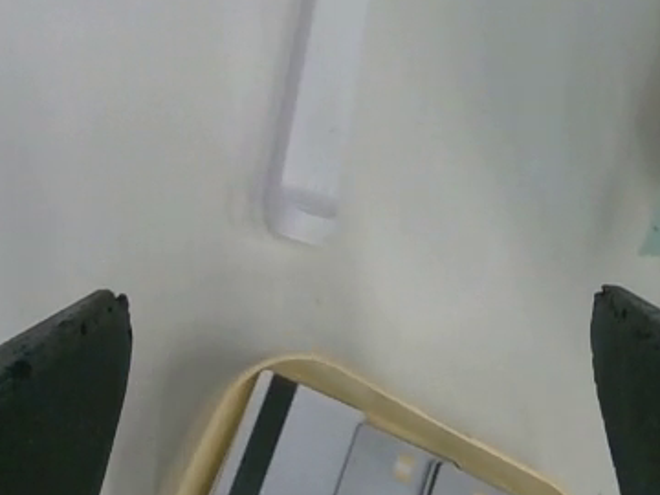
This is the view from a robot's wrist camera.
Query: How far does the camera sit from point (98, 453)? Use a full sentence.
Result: Point (98, 453) sits 0.132 metres from the camera.
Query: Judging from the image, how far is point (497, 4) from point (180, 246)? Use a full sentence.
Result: The 3D distance between point (497, 4) and point (180, 246) comes to 0.243 metres.
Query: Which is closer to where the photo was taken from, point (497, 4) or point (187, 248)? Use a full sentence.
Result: Of point (187, 248) and point (497, 4), the one nearer the lens is point (187, 248).
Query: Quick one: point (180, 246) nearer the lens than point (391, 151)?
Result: yes
